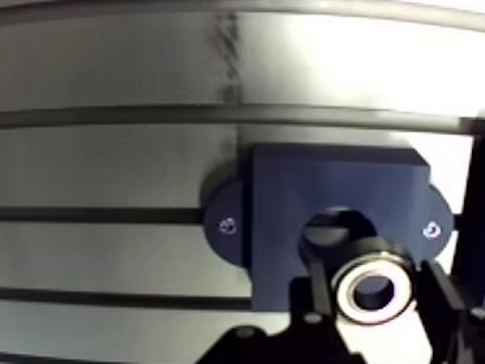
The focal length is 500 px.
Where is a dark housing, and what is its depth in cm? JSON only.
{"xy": [284, 204], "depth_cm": 20.8}
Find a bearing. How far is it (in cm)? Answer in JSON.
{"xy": [373, 291], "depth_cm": 18.3}
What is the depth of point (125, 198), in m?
0.23
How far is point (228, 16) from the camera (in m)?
0.20
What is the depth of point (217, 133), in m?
0.22
